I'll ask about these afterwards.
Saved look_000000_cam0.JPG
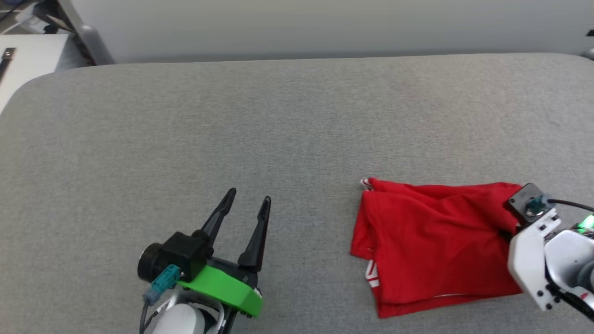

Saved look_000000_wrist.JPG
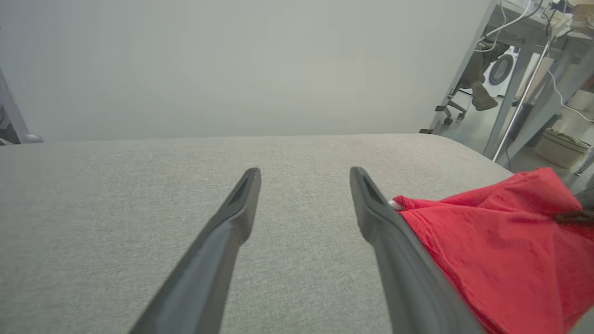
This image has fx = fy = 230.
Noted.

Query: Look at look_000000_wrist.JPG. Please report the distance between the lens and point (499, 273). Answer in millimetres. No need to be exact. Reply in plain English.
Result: Around 221 millimetres.
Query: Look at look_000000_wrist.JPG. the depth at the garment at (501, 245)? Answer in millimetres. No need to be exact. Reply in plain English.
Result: I'd estimate 236 millimetres.
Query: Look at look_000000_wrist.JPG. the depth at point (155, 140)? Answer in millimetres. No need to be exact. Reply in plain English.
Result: Point (155, 140) sits about 370 millimetres away.
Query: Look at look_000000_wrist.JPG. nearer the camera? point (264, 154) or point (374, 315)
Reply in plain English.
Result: That would be point (374, 315).
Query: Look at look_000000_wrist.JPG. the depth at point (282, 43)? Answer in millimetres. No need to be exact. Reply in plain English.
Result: The camera is 553 millimetres from point (282, 43).
